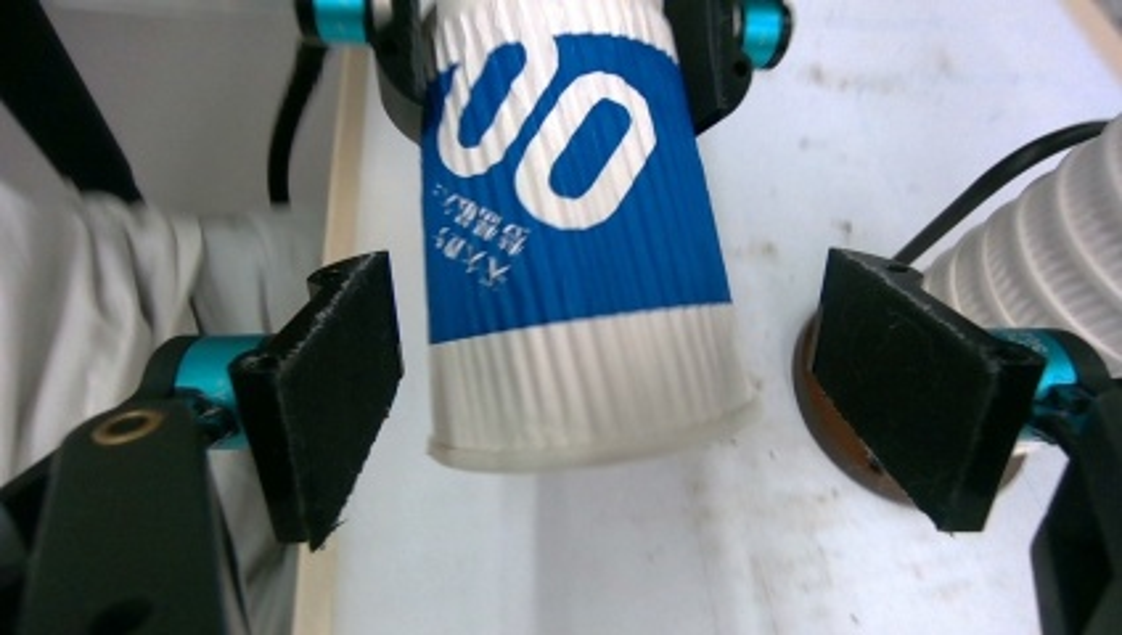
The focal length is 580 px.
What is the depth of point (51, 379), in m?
0.251
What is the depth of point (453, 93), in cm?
11.0
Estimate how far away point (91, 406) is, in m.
0.254
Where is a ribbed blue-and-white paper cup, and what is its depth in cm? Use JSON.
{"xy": [583, 324], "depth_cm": 9.8}
